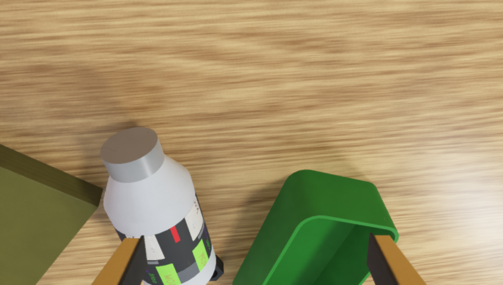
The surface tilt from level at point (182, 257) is 29 deg.
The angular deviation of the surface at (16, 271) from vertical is 90 deg.
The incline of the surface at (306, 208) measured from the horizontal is 90 deg.
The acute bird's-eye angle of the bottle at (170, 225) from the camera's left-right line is 82 deg.
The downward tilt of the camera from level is 52 deg.
